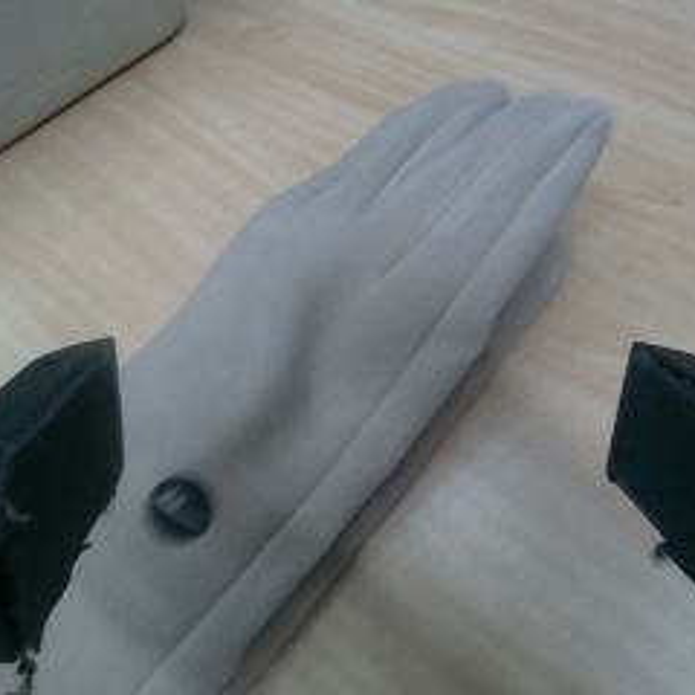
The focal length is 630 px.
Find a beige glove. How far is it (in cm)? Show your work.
Position in the image: (302, 383)
Edges: (189, 300), (400, 463)
Span in pixels = √((400 - 189)² + (463 - 300)²) = 267 px
Physical span ≈ 7.2 cm
Distance from the camera = focal length × physical span / span in pixels = 630 × 7.2 / 267 = 17.0 cm
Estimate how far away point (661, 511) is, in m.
0.08
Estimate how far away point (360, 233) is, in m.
0.17
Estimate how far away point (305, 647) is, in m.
0.15
